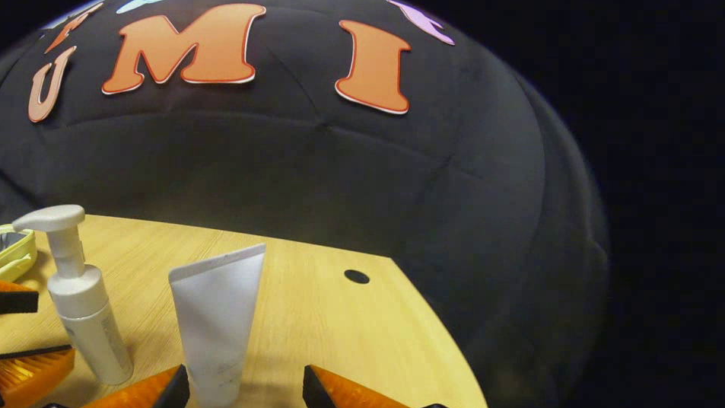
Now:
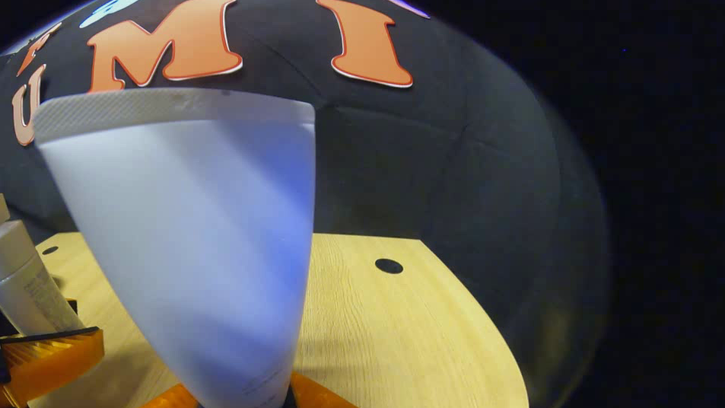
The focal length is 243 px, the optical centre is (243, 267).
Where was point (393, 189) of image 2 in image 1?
[371, 209]
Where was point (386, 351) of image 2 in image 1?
[346, 351]
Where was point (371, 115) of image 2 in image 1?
[362, 137]
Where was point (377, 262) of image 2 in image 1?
[346, 272]
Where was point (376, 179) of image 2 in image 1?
[356, 197]
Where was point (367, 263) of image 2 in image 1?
[337, 272]
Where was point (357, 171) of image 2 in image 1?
[340, 188]
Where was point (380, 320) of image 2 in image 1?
[343, 324]
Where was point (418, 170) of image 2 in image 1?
[398, 193]
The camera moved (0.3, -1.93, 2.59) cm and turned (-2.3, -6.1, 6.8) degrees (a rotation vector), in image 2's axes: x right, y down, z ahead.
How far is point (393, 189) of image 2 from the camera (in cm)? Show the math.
Match in image 1: (371, 209)
Lens distortion: too large to triangulate
Depth by eye ≈ 39.7 cm
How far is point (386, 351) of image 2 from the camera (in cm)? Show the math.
Match in image 1: (346, 351)
Lens distortion: too large to triangulate
Depth by eye ≈ 22.9 cm
